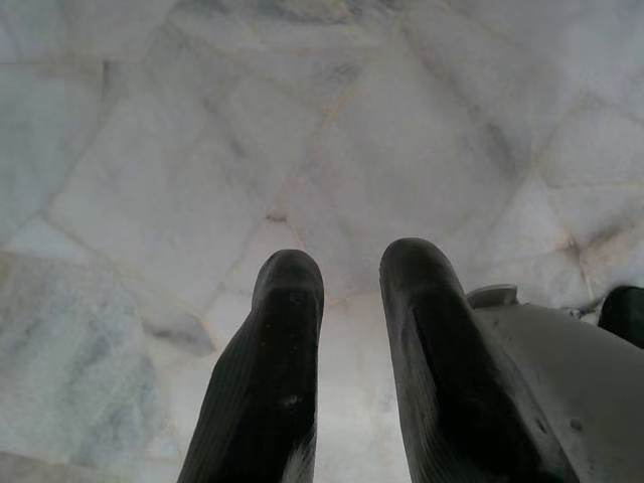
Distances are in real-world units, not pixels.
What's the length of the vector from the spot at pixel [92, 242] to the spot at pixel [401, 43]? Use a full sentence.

The Euclidean distance from the spot at pixel [92, 242] to the spot at pixel [401, 43] measures 570 mm.

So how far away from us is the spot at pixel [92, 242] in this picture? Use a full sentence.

The range from the camera to the spot at pixel [92, 242] is 649 mm.

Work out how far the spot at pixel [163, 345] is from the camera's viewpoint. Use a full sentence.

The camera is separated from the spot at pixel [163, 345] by 638 mm.

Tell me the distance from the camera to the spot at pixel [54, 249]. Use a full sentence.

The range from the camera to the spot at pixel [54, 249] is 654 mm.

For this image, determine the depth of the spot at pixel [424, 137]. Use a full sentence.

In camera coordinates, the spot at pixel [424, 137] has a depth of 607 mm.

